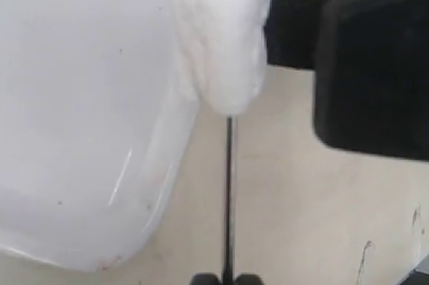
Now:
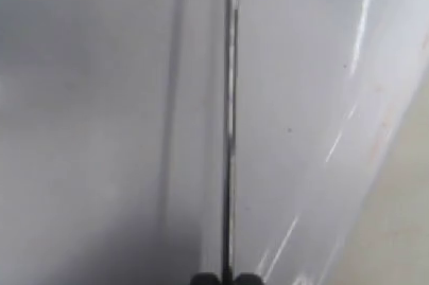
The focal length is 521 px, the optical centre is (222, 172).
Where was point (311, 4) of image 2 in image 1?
out of view
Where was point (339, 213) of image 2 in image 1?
[186, 123]
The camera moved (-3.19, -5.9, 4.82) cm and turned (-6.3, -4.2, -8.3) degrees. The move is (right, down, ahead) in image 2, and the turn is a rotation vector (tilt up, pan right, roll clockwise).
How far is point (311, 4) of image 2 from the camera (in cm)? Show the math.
In image 1: out of view, so can't triangulate
Depth ~ 13.3 cm
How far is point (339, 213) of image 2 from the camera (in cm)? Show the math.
In image 1: (186, 123)
Lens distortion: small
With the camera's turn undone = (186, 123) rotated by (6.3, 4.2, 8.3) degrees = (236, 63)
Parallax in y = 63 - 213 = -150 px
Pixels from centre = 63 - 172 = -109 px
Depth = (focal length * move down - pixels from centre * move ahead) / parallax = (521 * (-5.9) - (-109) * 4.82) / (-150) = (-3073.9 - (-525.38)) / (-150) = -2548.52 / (-150) = 17.0 cm
